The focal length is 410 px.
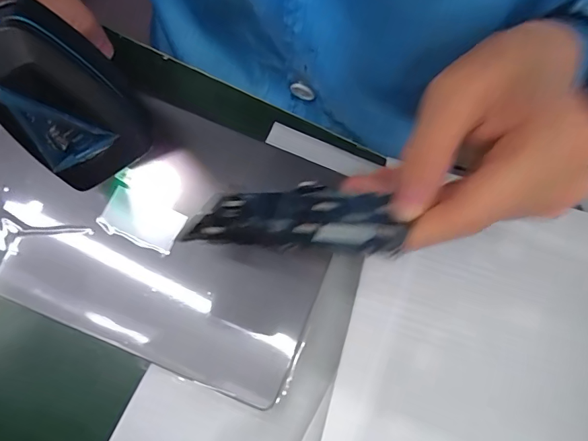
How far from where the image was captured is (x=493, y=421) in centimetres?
24.5

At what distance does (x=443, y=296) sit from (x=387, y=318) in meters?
0.040

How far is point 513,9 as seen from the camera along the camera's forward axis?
0.245 meters

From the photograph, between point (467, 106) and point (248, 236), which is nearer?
point (467, 106)

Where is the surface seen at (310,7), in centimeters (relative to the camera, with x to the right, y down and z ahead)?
(1.0, -12.4, 24.1)

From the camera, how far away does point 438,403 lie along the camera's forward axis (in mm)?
243

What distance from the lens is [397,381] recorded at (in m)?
0.240

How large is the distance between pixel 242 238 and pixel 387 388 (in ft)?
0.400

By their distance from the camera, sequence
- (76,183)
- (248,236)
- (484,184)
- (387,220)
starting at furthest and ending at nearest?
(76,183) > (248,236) > (387,220) > (484,184)

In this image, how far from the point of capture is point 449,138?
6.81 inches

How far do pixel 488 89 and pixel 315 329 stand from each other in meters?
0.177

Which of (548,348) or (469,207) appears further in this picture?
(548,348)

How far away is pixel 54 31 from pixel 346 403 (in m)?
0.249

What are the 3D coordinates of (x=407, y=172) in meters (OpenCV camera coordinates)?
(0.050, -0.021, 0.183)

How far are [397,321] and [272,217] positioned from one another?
0.101m

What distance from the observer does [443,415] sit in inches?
9.50

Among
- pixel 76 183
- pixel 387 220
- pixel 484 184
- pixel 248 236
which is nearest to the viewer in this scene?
pixel 484 184

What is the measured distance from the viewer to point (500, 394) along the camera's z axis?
0.251 meters

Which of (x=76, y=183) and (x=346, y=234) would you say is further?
(x=76, y=183)

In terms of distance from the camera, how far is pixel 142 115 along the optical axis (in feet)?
0.819

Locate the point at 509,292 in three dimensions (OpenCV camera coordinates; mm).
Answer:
(137, 46, 264)

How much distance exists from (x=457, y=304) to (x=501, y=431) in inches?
3.01

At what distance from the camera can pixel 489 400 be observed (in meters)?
0.249
